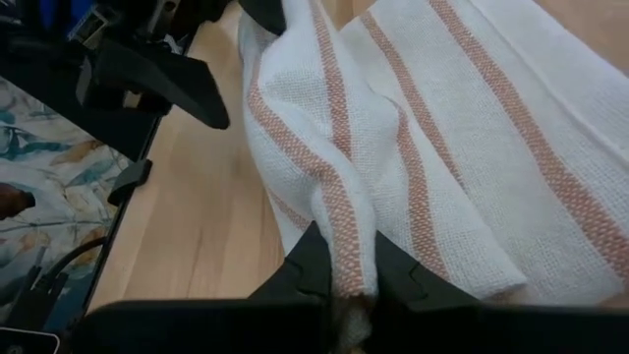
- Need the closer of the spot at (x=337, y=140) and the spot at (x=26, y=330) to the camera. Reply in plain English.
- Of the spot at (x=337, y=140) and the spot at (x=26, y=330), the camera is closer to the spot at (x=337, y=140).
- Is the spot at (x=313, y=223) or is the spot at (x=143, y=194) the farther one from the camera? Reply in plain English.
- Comparing the spot at (x=313, y=223) with the spot at (x=143, y=194), the object at greater depth is the spot at (x=143, y=194).
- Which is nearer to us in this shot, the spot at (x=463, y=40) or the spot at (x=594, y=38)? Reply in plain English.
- When the spot at (x=463, y=40) and the spot at (x=594, y=38) are compared by distance to the camera, the closer is the spot at (x=594, y=38).
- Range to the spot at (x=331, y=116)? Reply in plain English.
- From where the picture was taken, the spot at (x=331, y=116) is about 137 millimetres away.
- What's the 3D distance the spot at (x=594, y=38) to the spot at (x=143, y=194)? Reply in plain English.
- distance from the spot at (x=594, y=38) to the spot at (x=143, y=194) is roughly 306 millimetres
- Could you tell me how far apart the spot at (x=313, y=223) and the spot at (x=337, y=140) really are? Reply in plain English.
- The spot at (x=313, y=223) and the spot at (x=337, y=140) sit about 44 millimetres from each other.
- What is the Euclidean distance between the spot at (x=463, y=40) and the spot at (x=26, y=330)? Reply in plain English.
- The vector from the spot at (x=463, y=40) to the spot at (x=26, y=330) has a length of 309 millimetres.
